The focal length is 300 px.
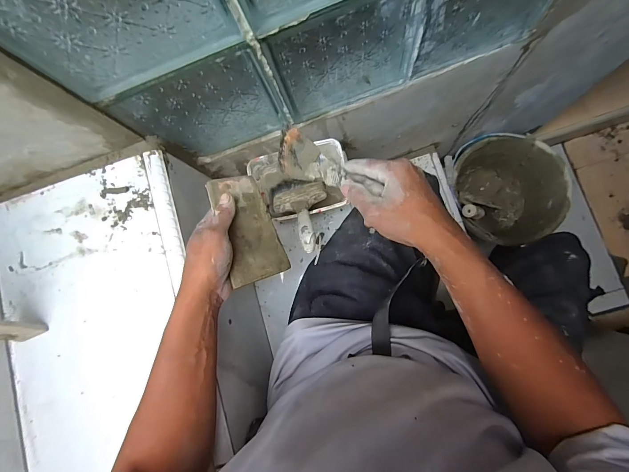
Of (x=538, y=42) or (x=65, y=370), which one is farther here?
(x=538, y=42)

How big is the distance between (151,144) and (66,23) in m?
0.171

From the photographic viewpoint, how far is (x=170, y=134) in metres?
0.425

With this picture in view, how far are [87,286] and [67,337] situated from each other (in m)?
0.070

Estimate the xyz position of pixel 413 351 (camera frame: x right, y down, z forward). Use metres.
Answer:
(0.122, 0.141, 0.372)

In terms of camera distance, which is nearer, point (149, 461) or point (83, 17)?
point (83, 17)

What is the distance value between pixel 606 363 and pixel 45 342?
42.79 inches

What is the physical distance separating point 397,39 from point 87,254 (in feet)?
1.598

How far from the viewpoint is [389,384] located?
290 mm

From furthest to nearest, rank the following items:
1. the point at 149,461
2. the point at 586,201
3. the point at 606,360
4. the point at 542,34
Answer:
the point at 586,201
the point at 606,360
the point at 542,34
the point at 149,461

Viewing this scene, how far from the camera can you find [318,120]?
0.502 m

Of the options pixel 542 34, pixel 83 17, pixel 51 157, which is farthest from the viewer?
pixel 542 34

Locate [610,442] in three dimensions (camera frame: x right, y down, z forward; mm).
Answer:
(243, 170, 250)

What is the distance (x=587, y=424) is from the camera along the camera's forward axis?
0.265m

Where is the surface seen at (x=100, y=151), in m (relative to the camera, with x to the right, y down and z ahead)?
(-0.281, -0.111, 0.399)

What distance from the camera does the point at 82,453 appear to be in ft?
1.251

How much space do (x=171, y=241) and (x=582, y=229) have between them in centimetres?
141.5

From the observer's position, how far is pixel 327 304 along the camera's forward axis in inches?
17.42

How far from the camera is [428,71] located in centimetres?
46.6

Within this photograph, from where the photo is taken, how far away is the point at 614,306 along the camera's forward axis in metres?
1.084

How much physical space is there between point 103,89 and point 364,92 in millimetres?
341

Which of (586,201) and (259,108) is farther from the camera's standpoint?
(586,201)

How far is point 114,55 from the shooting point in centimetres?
28.4
